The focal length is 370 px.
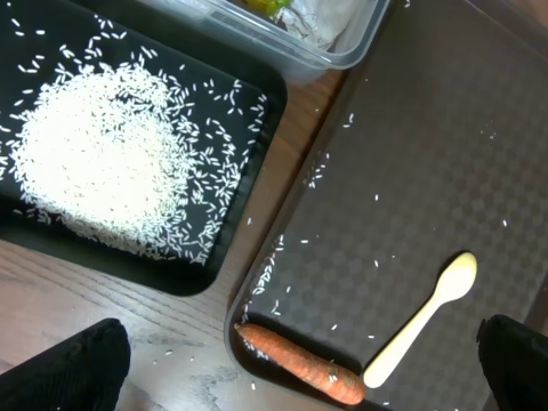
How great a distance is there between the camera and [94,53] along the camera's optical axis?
29.9 cm

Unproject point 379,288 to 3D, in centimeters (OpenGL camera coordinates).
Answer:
(9.9, -7.8, -34.2)

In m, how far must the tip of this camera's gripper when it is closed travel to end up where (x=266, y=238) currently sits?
0.23

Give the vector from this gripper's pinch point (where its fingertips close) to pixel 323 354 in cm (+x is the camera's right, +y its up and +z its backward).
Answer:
(4.0, -10.4, -24.3)

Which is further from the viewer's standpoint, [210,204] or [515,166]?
[515,166]

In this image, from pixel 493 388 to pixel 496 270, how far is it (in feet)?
1.05

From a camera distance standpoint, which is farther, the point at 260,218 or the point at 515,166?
the point at 515,166

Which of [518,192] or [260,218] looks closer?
[260,218]

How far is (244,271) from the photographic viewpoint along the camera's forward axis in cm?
32.7

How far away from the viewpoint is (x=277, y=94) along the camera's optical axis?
31.7 centimetres

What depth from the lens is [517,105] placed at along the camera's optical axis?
1.155 ft

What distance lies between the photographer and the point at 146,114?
307 millimetres

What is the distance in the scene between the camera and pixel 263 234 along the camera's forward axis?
32.7cm

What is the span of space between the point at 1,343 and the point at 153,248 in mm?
138

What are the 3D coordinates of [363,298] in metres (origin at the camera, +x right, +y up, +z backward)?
(0.084, -0.087, -0.340)

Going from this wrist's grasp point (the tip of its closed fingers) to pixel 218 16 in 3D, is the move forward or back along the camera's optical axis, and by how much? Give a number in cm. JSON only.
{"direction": "forward", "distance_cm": 14.4}

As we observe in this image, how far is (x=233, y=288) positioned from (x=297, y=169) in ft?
0.39

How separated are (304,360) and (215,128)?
0.21 m

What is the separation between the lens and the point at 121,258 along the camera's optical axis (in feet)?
1.02

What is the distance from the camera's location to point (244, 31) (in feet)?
0.81

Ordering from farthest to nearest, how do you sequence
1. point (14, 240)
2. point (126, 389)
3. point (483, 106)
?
1. point (483, 106)
2. point (126, 389)
3. point (14, 240)

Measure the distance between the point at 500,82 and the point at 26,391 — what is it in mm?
417

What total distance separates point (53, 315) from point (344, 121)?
29.2 cm

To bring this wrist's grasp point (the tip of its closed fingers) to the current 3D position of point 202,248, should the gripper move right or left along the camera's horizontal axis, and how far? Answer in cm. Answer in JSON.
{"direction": "left", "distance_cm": 6.6}

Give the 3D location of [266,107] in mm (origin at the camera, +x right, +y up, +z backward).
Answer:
(-6, 84, -320)

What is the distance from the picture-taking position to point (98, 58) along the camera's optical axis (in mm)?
300

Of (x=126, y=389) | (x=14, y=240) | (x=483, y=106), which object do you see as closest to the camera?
(x=14, y=240)
